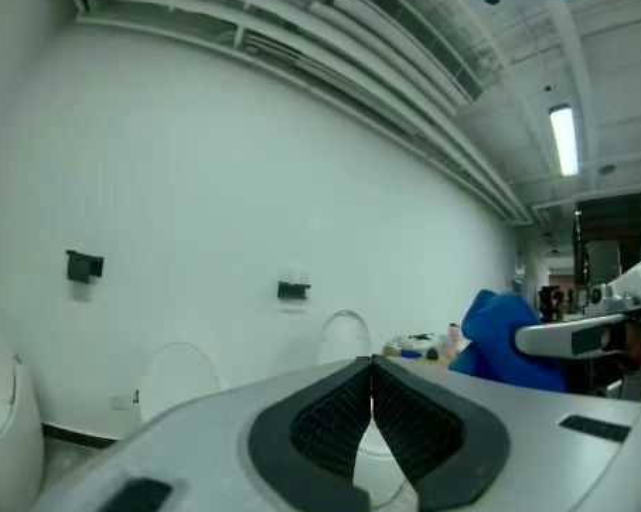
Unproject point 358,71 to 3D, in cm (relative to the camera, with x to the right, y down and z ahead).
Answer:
(21.7, -133.5, 123.8)

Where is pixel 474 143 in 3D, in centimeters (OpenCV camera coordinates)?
(191.1, -147.0, 208.5)

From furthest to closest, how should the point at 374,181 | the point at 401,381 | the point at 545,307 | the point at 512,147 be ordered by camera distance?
1. the point at 545,307
2. the point at 512,147
3. the point at 374,181
4. the point at 401,381

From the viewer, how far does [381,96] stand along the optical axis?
1.351m

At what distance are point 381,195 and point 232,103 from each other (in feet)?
4.223

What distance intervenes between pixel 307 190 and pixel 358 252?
0.575m

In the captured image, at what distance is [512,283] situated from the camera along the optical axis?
3.008m

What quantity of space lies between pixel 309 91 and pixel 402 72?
728mm

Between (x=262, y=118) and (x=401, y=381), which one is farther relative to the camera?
(x=262, y=118)

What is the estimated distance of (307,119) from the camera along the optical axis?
4.675ft

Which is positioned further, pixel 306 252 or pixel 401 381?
pixel 306 252

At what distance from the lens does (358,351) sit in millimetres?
1268

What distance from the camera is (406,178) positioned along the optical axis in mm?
1875

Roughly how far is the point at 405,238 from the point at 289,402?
1908 millimetres

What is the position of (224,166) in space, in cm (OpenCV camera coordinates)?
(-56.7, -50.9, 116.9)

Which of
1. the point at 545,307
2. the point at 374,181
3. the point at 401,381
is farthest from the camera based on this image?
the point at 545,307

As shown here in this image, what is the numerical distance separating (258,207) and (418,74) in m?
1.532

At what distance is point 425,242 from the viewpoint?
1939 millimetres

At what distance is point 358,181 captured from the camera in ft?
5.260

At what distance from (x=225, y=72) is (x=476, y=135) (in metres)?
2.653

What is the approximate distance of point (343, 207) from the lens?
1525mm

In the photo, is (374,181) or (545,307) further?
(545,307)

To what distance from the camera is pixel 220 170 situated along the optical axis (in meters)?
1.159
